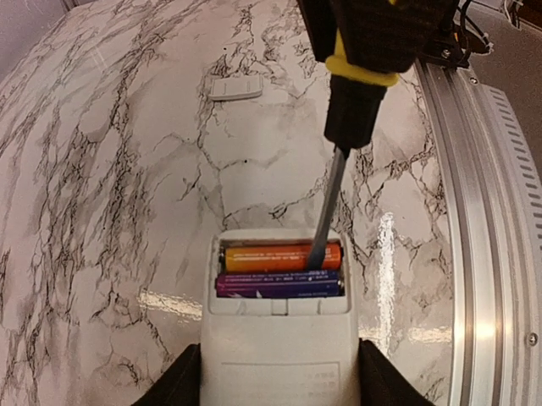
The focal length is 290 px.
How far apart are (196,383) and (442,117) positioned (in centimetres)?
28.2

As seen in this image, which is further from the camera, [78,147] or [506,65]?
[506,65]

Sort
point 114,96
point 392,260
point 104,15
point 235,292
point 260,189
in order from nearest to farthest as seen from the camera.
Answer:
point 235,292 → point 392,260 → point 260,189 → point 114,96 → point 104,15

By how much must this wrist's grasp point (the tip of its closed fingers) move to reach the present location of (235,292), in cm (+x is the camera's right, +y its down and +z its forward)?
(-1.5, -2.5, 0.2)

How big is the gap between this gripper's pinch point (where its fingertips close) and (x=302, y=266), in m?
0.035

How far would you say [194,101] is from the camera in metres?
0.253

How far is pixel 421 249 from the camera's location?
0.182 m

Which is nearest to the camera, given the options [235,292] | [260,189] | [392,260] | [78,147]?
[235,292]

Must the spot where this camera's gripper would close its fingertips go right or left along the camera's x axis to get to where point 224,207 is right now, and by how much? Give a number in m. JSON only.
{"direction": "left", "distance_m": 0.038}

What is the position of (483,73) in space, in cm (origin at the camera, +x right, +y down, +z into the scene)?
(26.2, -17.2, 26.9)

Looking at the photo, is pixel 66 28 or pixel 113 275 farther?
pixel 66 28

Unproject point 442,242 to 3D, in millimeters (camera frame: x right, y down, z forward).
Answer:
(121, 24, 184)

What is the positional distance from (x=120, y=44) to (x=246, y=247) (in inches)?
15.53

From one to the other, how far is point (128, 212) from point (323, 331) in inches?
7.08

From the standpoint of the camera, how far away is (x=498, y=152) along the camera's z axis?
21.5cm

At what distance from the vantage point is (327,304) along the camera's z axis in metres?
0.092

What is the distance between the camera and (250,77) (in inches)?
10.29

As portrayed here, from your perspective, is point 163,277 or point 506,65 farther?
point 506,65

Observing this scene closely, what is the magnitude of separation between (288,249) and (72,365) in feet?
0.624

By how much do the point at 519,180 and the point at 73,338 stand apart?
40.1 centimetres

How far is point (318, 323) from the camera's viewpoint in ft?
0.287

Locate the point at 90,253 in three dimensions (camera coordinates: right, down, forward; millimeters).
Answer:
(-145, 34, 190)

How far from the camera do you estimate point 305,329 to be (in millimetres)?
87

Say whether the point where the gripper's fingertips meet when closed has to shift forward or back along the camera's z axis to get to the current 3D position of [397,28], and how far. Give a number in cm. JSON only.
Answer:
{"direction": "back", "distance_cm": 4.5}

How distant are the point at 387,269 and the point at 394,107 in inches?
6.02

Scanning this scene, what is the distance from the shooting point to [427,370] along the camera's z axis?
147 millimetres

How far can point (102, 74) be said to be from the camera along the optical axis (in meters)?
0.292
